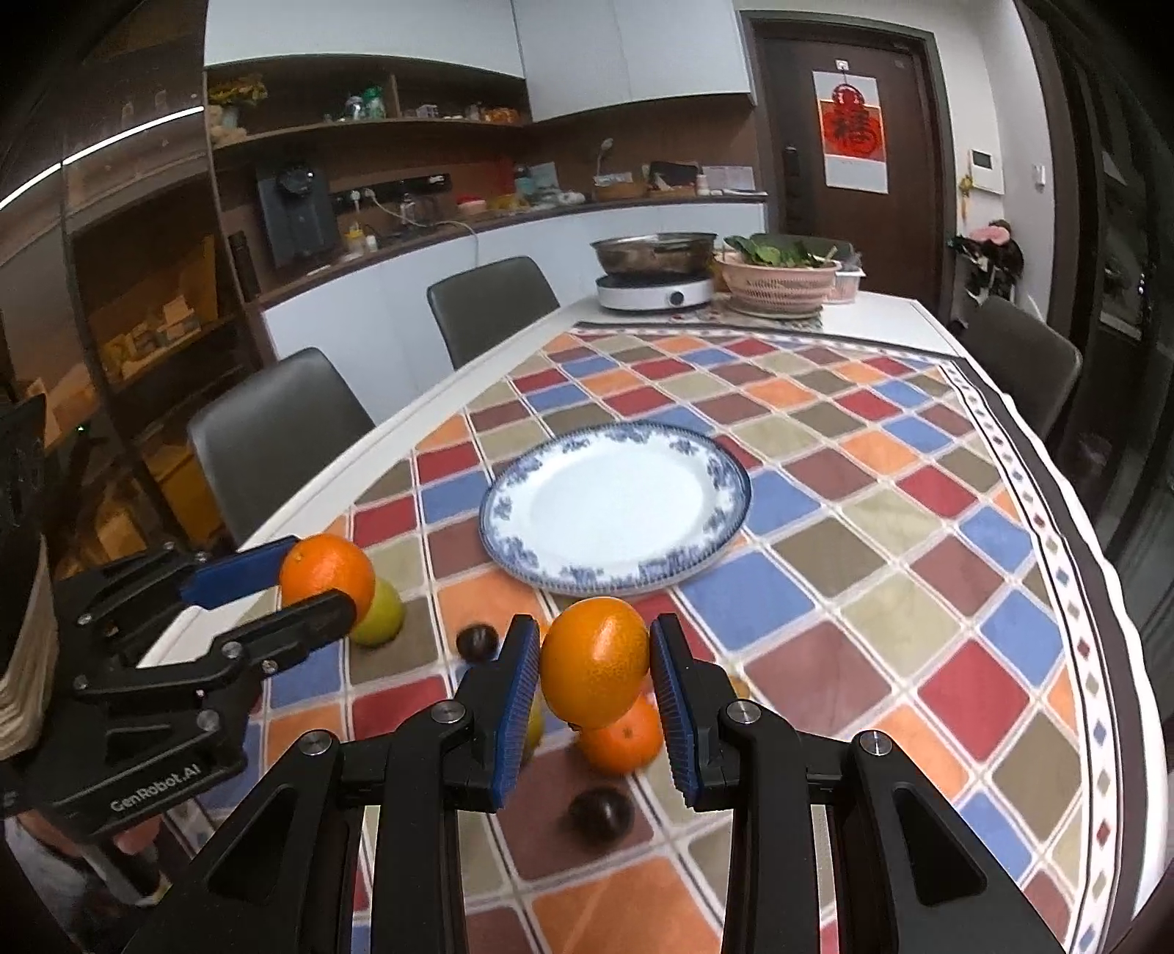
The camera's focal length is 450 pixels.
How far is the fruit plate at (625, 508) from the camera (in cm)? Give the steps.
Real span ≈ 21.3 cm
Edge pixels: (480, 511), (749, 506)
Span in pixels = √((749 - 480)² + (511 - 506)²) = 269 px
Depth = focal length × real span / span in pixels = 450 × 21.3 / 269 = 35.6 cm
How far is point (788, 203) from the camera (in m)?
1.766
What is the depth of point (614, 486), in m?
0.388
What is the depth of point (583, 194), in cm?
194.9
